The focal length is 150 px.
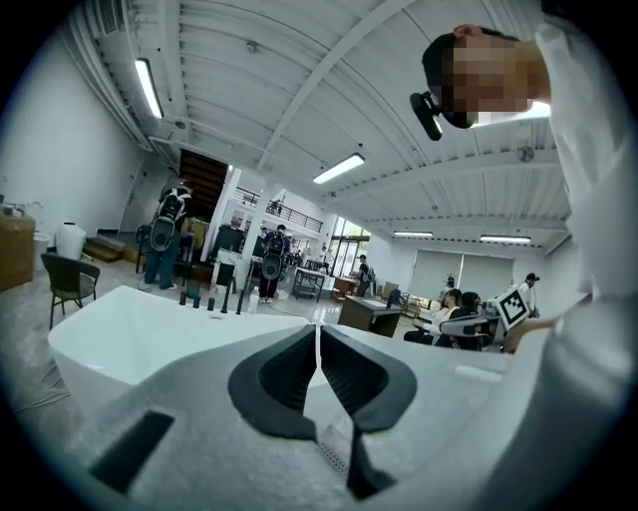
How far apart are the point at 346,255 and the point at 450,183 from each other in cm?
360.0

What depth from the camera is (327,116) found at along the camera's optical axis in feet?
4.923

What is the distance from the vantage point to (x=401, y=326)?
3364 mm

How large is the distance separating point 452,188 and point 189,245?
4760mm

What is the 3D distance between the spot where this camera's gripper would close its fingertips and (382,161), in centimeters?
262.8

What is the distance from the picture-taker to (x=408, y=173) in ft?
6.622

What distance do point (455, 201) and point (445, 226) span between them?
922 millimetres

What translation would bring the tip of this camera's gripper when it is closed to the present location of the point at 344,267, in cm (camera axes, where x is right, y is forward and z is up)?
(88.2, 489.4, -46.9)

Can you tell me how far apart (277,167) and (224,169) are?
137.2cm

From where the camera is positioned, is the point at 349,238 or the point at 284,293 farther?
the point at 349,238

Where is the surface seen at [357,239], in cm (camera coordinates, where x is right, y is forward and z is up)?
(131.1, 490.4, 45.1)

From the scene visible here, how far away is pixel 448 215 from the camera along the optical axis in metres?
2.718

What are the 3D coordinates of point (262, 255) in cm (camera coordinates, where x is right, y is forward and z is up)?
(-132.8, 348.1, -8.3)

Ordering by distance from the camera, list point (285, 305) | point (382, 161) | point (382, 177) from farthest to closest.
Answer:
point (285, 305)
point (382, 177)
point (382, 161)

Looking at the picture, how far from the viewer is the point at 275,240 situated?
2.773 metres

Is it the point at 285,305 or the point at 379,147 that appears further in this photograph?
the point at 285,305

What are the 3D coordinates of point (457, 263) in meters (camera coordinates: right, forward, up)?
(4.394, 3.749, -0.363)

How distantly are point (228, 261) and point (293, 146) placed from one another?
7.706ft

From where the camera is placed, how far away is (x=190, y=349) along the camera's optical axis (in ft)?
1.647

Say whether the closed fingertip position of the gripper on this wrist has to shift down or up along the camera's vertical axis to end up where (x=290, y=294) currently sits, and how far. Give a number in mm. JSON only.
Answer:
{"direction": "down", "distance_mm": 1054}

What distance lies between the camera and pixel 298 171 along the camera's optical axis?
9.884 ft

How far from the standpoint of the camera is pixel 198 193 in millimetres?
3286

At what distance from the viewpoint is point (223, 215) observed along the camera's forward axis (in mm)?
3975

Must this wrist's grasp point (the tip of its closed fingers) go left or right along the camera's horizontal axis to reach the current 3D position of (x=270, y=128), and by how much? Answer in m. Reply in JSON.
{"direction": "left", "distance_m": 0.739}

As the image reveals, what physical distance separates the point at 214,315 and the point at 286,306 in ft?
7.090

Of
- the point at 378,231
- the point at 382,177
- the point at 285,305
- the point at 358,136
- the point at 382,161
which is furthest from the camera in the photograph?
the point at 378,231
